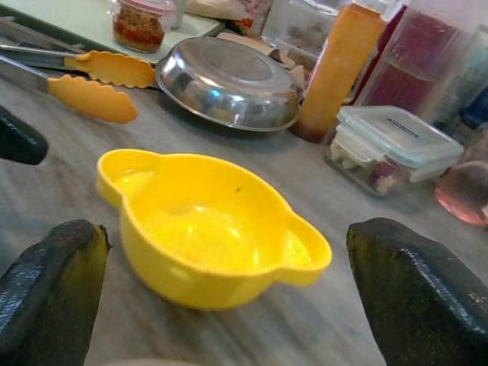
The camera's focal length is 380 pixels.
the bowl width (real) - 11.7 centimetres
